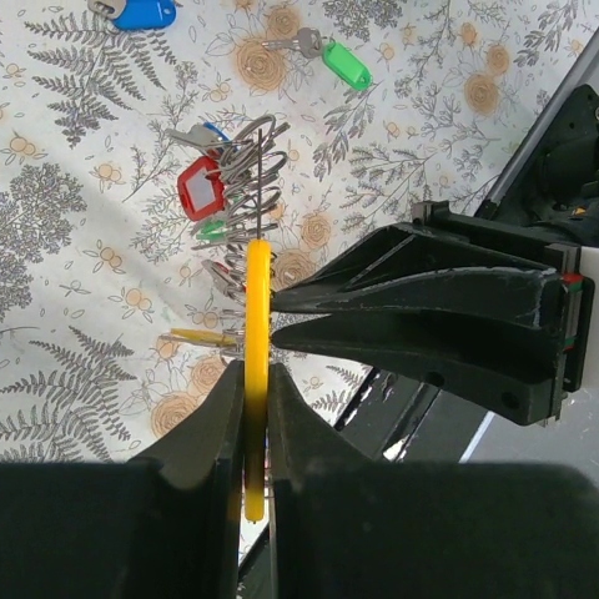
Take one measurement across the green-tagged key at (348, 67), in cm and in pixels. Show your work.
Actual size ≈ 4.8 cm
Endpoints: (325, 46), (367, 85)
Size in the image = √((367 - 325)² + (85 - 46)²) = 57 px
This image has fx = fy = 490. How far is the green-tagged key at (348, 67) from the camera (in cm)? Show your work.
Distance = focal length × actual size / size in the image = 490 × 4.8 / 57 = 41.3 cm
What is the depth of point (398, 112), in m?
0.432
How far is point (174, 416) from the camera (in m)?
0.372
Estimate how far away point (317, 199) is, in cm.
40.8
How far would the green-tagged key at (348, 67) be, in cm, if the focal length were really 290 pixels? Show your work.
Distance = focal length × actual size / size in the image = 290 × 4.8 / 57 = 24.4 cm
